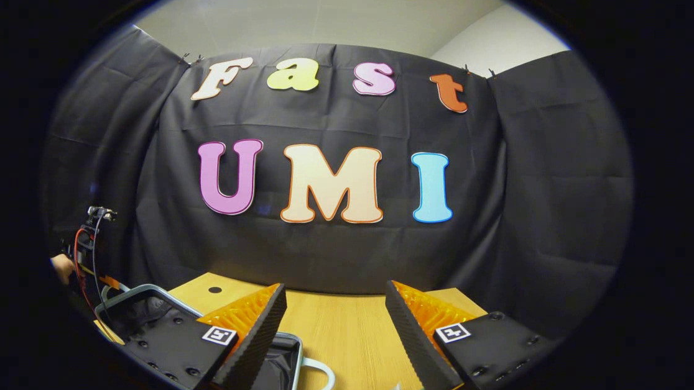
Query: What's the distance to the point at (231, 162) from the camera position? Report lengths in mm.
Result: around 647 mm
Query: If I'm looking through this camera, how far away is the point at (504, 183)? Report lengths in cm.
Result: around 82.6 cm
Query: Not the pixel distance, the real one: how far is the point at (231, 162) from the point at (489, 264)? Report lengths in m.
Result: around 1.364 m
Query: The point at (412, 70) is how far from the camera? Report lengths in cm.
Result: around 81.0 cm
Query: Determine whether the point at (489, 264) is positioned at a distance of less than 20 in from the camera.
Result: no
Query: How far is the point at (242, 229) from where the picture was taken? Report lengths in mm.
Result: around 644 mm
